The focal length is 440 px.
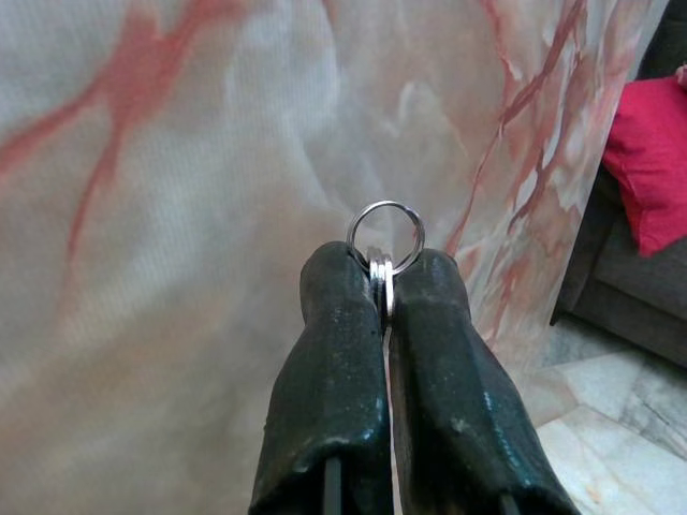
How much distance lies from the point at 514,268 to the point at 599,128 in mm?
148

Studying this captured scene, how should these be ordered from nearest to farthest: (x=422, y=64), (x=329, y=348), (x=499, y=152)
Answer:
(x=329, y=348) < (x=422, y=64) < (x=499, y=152)

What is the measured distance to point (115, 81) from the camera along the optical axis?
0.264 feet

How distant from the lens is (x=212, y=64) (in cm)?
9.3

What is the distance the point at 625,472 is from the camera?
35.02 inches

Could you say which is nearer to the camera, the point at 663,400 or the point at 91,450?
the point at 91,450

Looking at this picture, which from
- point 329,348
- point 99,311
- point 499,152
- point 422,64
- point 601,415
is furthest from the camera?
point 601,415

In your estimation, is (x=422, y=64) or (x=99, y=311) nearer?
(x=99, y=311)

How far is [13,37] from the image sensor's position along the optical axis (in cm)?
6.8

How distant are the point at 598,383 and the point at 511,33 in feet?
3.63

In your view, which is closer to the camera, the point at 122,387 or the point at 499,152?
the point at 122,387

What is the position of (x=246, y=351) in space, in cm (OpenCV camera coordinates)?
(-3.3, 3.0, 13.3)

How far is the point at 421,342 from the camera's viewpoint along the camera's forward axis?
0.217ft

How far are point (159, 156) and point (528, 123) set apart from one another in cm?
20.5

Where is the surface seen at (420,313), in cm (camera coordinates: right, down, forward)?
(1.1, 1.0, 7.4)

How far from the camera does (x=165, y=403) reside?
0.12 meters

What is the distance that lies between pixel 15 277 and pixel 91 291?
0.56 inches

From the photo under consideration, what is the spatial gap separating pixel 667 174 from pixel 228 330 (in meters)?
0.98

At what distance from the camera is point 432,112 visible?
16.2cm

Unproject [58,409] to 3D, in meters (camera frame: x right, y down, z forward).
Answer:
(-0.066, 0.034, 0.095)

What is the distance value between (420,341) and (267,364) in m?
0.09

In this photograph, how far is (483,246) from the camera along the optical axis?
249 millimetres

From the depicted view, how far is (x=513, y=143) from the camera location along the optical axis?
228mm
